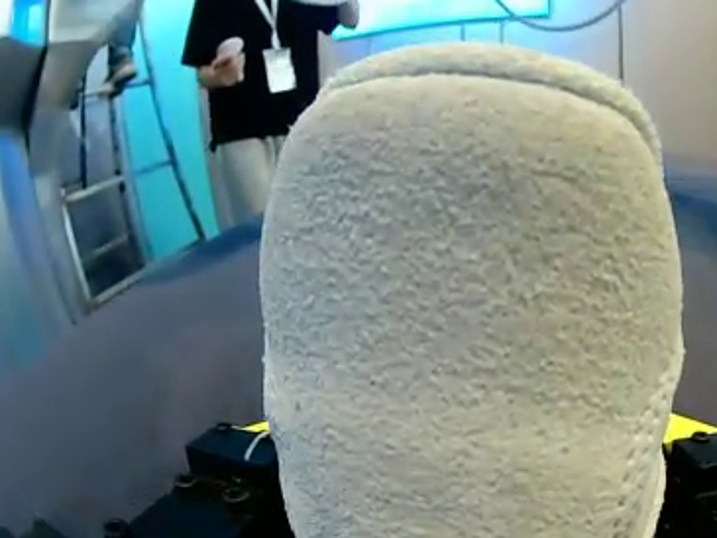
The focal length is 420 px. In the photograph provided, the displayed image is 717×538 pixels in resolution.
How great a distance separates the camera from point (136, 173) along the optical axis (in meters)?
1.964

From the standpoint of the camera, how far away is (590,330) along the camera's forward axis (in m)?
0.045

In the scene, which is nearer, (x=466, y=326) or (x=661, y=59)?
(x=466, y=326)

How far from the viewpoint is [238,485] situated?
76 millimetres

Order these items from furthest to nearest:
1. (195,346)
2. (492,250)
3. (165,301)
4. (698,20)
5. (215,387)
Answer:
(698,20)
(165,301)
(195,346)
(215,387)
(492,250)

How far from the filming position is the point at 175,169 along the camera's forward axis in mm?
1584

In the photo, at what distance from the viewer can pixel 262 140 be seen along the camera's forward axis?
3.764 ft

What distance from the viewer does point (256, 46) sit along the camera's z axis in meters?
1.020

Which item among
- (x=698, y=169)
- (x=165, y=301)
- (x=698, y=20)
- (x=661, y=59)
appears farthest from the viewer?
(x=661, y=59)

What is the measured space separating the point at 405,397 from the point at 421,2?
6.029 ft

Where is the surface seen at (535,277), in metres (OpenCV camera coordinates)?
(0.021, 0.001, 0.046)

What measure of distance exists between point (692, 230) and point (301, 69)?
3.642 feet

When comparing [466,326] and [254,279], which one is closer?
[466,326]

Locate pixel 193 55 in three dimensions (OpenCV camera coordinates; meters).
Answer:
(-0.510, -0.571, 1.001)

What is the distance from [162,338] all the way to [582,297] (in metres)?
0.266

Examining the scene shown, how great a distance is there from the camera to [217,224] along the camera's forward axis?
8.105ft

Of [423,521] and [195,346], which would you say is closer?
[423,521]

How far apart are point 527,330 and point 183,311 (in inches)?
11.11

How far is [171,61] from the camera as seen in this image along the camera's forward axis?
2.078m

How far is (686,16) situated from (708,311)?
66.64 inches

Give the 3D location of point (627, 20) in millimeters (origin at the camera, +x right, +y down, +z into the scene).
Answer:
(1055, -1081, 1242)

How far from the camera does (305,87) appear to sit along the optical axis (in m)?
1.151

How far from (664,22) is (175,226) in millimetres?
2624
